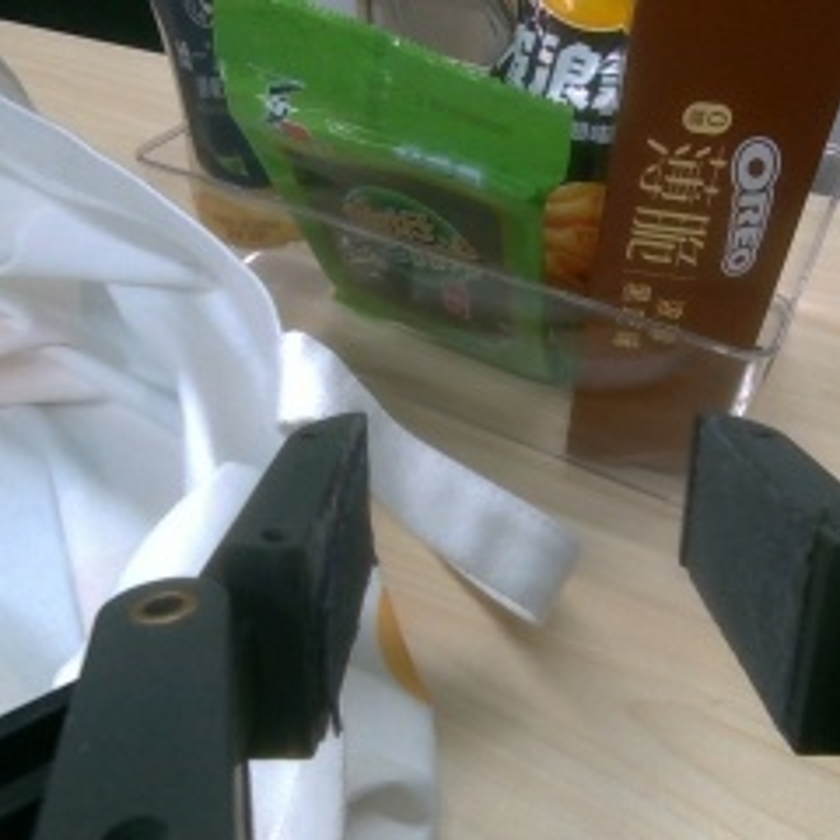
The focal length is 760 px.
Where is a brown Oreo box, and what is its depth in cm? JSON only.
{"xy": [736, 64], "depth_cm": 18.3}
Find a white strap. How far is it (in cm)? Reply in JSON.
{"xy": [509, 551], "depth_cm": 19.2}
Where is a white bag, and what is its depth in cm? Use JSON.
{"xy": [22, 383], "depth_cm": 29.9}
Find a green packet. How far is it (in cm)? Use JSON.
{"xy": [414, 152], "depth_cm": 21.4}
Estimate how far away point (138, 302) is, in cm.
26.7
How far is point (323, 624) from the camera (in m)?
0.075
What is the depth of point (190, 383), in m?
0.220
